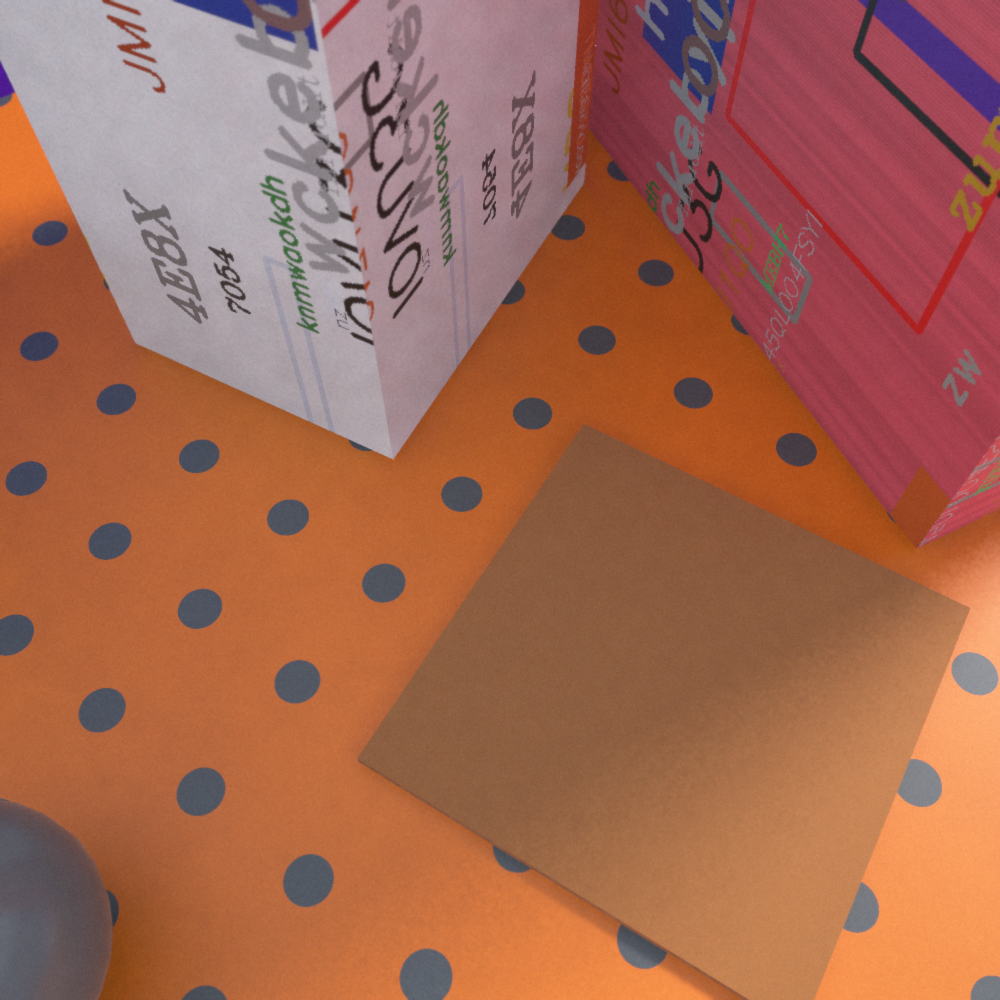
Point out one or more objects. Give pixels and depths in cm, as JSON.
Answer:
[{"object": "tile", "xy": [677, 713], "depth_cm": 18.6}]

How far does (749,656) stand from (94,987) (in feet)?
0.395

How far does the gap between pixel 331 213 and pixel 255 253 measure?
0.084ft

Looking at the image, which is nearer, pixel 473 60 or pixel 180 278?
pixel 473 60

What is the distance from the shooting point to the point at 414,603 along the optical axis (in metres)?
0.200

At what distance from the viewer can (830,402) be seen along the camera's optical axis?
21.3 cm

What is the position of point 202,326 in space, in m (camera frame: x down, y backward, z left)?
(-0.035, -0.210, 0.061)

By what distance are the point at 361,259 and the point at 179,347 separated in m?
0.074

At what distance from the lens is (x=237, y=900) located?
17.2cm

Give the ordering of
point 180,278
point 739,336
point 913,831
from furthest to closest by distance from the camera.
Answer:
point 739,336 → point 180,278 → point 913,831

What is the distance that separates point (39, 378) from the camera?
0.749 feet

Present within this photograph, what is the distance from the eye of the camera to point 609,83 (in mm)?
249

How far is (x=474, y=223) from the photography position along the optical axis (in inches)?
8.01

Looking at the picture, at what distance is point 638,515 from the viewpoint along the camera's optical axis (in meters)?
0.207

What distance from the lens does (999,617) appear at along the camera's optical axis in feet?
0.649

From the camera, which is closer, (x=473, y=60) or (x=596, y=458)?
(x=473, y=60)

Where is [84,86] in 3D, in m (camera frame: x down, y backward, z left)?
(-0.066, -0.165, 0.066)
